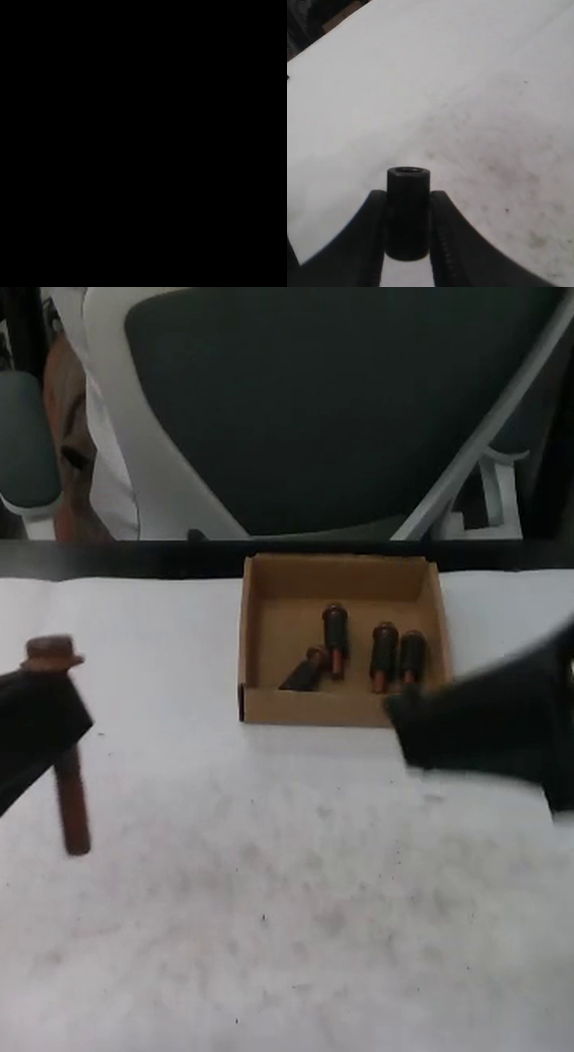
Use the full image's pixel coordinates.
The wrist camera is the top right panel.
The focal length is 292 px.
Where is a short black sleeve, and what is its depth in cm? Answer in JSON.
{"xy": [408, 200], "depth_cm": 10.7}
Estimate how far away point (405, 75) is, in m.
0.540
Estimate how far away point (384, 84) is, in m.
0.546
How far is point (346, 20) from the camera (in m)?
0.720
